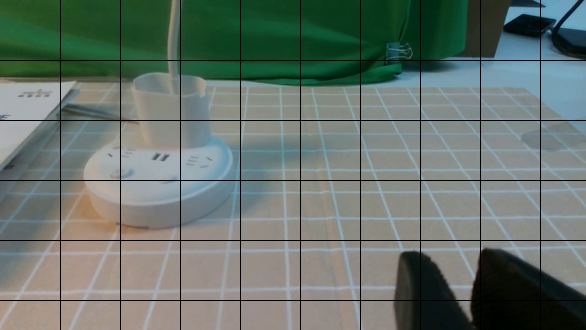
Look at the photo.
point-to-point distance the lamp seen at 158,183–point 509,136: 16 inches
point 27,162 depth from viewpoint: 17 inches
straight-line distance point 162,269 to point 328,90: 15 inches
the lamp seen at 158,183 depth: 14 inches
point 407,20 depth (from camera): 24 inches
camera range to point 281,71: 25 inches
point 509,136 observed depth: 20 inches
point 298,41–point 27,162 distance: 15 inches
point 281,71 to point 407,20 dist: 8 inches
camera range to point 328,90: 24 inches
